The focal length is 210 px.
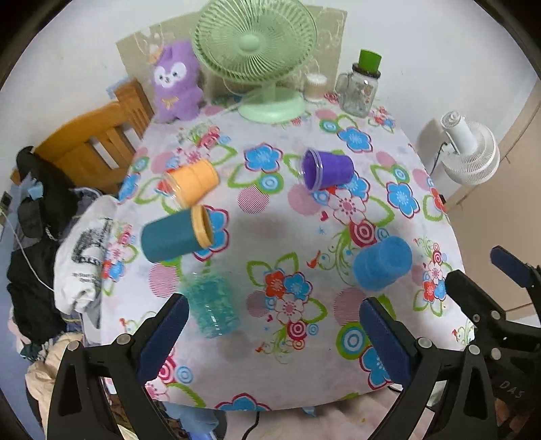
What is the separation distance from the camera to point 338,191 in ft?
1.167

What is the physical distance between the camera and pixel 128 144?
1.832 feet

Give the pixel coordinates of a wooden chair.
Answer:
(84, 131)

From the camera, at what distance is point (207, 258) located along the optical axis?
1.017 feet

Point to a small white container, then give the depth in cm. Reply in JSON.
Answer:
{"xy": [315, 88], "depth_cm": 43.8}

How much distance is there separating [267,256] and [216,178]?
15.8 centimetres

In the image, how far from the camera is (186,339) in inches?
10.20

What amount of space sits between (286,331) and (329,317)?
6.3 cm

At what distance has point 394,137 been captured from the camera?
427mm

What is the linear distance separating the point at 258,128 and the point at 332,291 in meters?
0.372

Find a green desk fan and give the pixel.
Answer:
[256,54]

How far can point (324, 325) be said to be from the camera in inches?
10.56

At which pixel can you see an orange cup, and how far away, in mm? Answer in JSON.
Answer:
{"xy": [192, 182], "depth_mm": 303}

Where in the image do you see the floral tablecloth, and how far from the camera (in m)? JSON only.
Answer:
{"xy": [270, 237], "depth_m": 0.322}

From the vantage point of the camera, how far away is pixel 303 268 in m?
0.301

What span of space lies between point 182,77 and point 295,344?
1.936ft

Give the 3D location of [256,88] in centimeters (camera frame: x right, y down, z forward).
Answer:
(-4.3, -39.6, 45.7)

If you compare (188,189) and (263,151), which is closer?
(188,189)

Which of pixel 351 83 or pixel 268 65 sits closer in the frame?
pixel 268 65

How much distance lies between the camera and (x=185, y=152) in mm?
404

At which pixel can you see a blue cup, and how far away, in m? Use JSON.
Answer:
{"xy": [382, 267], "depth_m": 0.223}

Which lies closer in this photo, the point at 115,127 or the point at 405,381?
the point at 405,381

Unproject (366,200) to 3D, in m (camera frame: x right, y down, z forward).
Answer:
(0.172, -0.063, 0.347)
